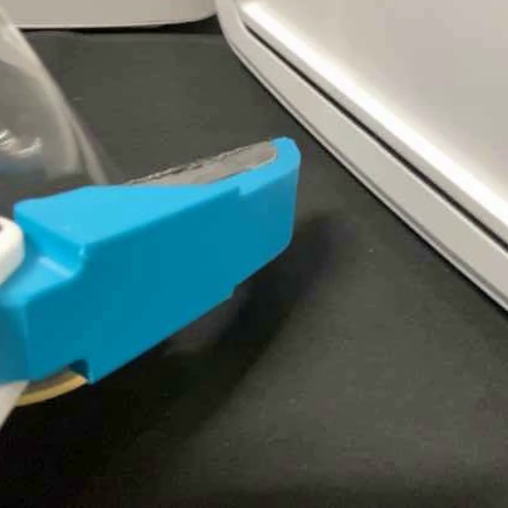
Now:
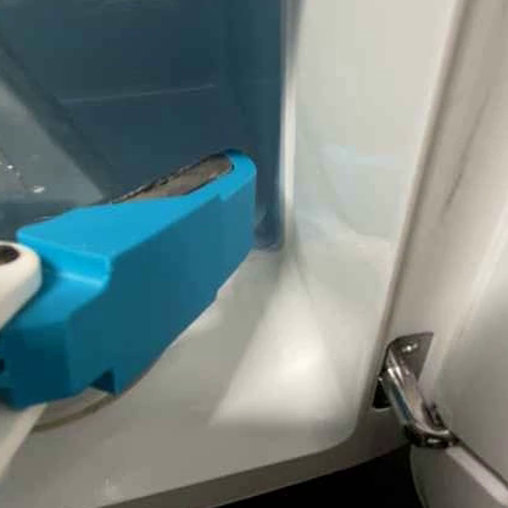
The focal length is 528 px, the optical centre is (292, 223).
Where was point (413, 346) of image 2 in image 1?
out of view
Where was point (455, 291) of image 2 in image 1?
out of view
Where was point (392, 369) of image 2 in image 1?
out of view
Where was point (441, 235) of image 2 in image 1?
out of view
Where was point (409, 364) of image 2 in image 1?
out of view
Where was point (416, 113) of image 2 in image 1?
out of view
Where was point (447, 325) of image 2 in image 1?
out of view
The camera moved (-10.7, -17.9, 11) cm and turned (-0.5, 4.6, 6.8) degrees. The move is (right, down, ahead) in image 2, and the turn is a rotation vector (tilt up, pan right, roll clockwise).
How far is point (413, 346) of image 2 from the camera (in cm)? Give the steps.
In image 1: out of view, so can't triangulate
Depth ≈ 12.3 cm
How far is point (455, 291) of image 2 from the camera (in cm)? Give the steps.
In image 1: out of view, so can't triangulate
Depth ≈ 10.8 cm
